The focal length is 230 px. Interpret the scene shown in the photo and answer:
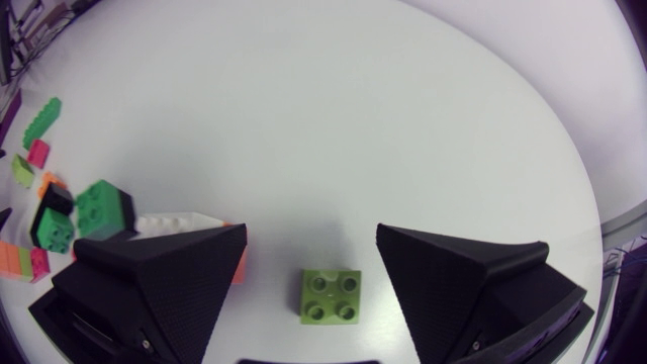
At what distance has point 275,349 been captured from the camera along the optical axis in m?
0.106

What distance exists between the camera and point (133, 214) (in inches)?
4.98

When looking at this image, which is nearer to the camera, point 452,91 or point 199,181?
point 199,181

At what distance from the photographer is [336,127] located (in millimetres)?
171

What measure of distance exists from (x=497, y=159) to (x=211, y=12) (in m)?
0.387

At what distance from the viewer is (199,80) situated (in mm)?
181

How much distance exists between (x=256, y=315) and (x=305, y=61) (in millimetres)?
209

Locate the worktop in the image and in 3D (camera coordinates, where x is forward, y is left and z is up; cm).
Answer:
(405, 120), at (18.2, -7.7, 4.2)

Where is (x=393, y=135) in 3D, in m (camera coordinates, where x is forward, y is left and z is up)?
(0.174, -0.062, 0.027)

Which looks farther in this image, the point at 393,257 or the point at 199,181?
the point at 199,181

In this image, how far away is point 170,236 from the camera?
2.71 inches

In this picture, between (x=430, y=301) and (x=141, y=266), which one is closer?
(x=141, y=266)

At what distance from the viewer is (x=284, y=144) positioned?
0.162 m

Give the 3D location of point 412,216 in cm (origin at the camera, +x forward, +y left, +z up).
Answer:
(14.9, -6.8, -3.3)

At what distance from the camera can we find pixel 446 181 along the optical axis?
0.163 m

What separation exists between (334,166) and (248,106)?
82 mm

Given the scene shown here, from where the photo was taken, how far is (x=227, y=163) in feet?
0.497

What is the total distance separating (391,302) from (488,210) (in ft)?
0.387
